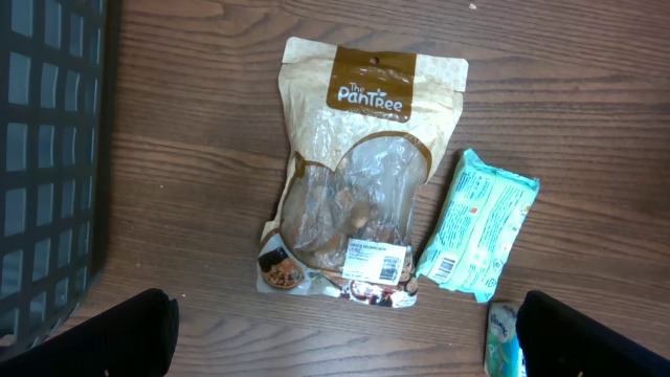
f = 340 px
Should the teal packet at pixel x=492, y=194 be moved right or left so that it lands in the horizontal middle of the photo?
left
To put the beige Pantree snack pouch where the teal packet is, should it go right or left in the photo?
right
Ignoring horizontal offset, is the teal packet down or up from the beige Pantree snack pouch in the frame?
down
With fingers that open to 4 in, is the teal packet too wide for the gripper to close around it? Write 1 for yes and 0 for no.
0
